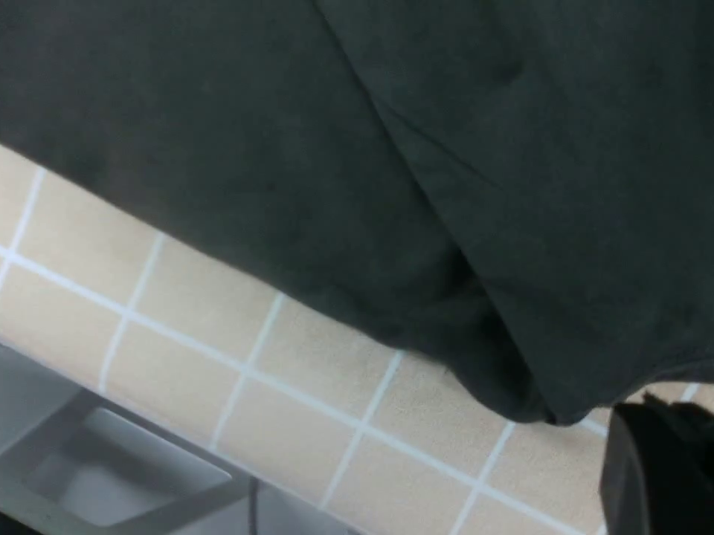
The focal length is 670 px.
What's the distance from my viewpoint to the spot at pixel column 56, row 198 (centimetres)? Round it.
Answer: 26
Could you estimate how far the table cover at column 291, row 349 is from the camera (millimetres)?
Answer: 250
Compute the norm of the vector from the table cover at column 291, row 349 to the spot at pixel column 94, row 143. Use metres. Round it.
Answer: 0.10
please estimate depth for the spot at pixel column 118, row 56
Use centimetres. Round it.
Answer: 24
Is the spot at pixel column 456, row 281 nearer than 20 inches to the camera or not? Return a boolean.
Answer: True
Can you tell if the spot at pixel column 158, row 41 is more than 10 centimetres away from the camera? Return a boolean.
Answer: True
